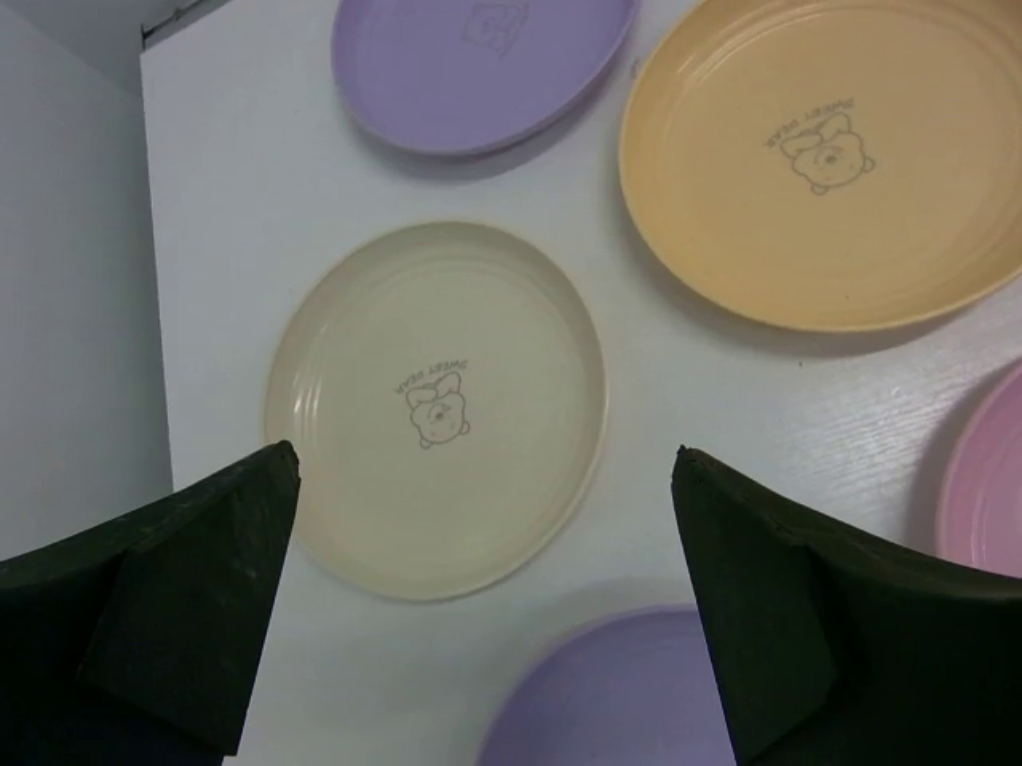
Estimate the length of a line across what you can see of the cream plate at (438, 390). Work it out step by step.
Actual span ≈ 19.6 cm
Opposite edges: (382, 238), (496, 580)
Span in pixels = √((496 - 382)² + (580 - 238)²) = 360 px
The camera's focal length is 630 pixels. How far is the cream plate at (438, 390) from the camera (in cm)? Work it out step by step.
Depth = focal length · actual span / span in pixels = 630 · 19.6 / 360 = 34.3 cm
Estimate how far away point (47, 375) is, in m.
0.439
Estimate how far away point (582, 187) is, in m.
0.343
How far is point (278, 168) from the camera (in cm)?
42.4
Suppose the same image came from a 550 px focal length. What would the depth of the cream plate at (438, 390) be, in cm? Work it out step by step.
Depth = focal length · actual span / span in pixels = 550 · 19.6 / 360 = 29.9 cm
